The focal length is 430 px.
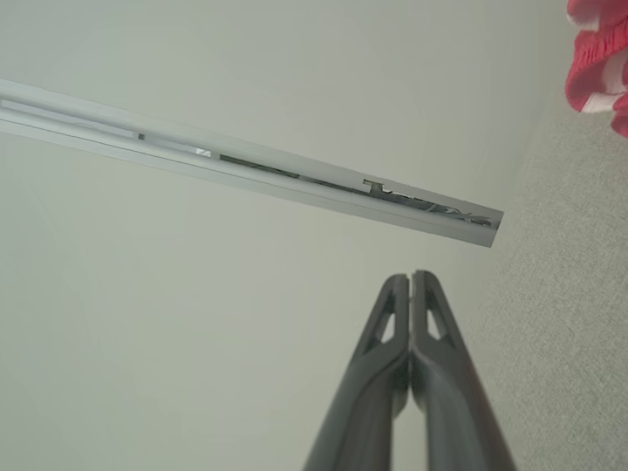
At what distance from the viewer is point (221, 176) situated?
747 mm

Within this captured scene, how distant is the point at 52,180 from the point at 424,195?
0.598 metres

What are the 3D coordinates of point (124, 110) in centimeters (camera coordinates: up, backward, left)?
(19.2, -74.0, 28.5)

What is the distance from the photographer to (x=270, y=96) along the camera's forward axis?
2.296 ft

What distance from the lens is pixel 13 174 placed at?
2.605 ft

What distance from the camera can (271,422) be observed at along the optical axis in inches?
33.73

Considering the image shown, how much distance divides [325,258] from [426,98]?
12.28 inches

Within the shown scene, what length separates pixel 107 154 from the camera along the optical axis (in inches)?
30.06

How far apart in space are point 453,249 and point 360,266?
16.3 cm

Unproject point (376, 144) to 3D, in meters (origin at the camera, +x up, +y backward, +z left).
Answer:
(0.147, -0.690, -0.100)

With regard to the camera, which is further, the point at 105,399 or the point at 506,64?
the point at 105,399

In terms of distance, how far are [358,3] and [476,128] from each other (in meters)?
0.254

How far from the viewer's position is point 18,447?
0.954m

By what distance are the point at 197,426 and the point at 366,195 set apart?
0.557 metres

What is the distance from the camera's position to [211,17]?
26.78 inches

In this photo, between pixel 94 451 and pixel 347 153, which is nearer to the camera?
pixel 347 153

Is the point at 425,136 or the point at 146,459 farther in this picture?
the point at 146,459

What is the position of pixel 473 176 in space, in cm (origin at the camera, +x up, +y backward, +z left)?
(9.8, -67.6, -25.9)

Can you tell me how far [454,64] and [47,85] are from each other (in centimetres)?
61.9

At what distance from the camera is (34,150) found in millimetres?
777

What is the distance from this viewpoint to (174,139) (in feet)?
2.444
